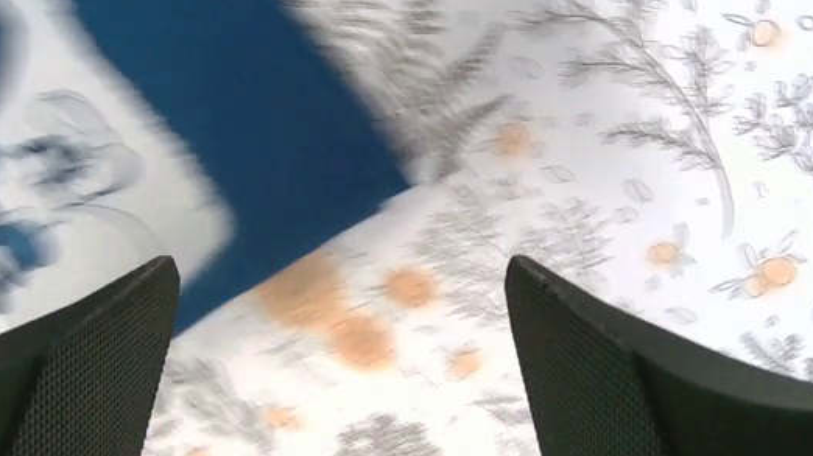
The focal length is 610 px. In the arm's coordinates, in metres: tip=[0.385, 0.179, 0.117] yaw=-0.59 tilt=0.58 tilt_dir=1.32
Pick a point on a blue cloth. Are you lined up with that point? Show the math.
Blue cloth: at (175, 8)
Going straight down, the gripper lands at: (404, 148)
Offset right in the picture ~ -0.098 m
Offset up in the picture ~ 0.056 m
Picture right, in the arm's axes = (cos(yaw), sin(yaw)) = (cos(-0.59), sin(-0.59)) = (0.831, -0.556)
Picture up, in the arm's axes = (-sin(yaw), cos(yaw)) = (0.556, 0.831)
Move = offset right * picture right + offset up * picture up = -0.098 * (0.831, -0.556) + 0.056 * (0.556, 0.831) = (-0.050, 0.101) m
Goal = tip + move = (0.385, 0.179) + (-0.050, 0.101) = (0.335, 0.280) m
Distance to move = sqrt((-0.050)**2 + 0.101**2) = 0.113 m
Lined up (within 0.02 m)? 0.113 >= 0.02, so no
